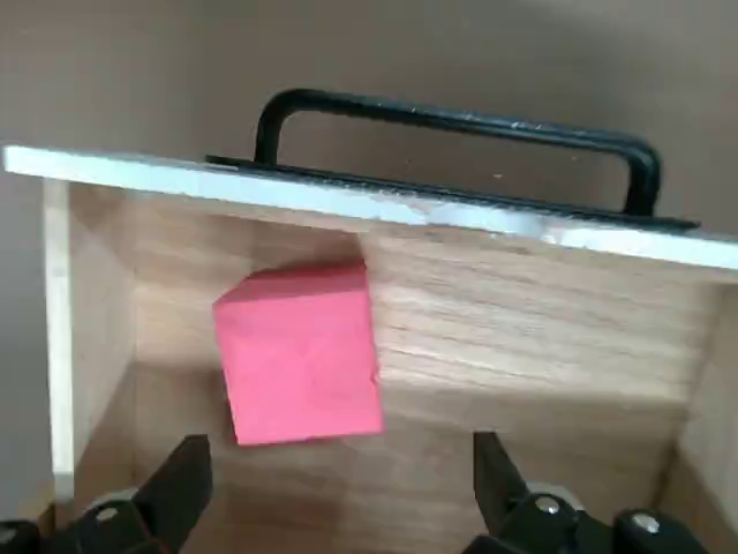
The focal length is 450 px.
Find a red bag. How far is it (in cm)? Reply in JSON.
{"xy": [303, 353], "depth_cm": 16.4}
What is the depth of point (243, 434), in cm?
17.0
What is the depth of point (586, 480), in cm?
25.2
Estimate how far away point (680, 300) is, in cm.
22.6
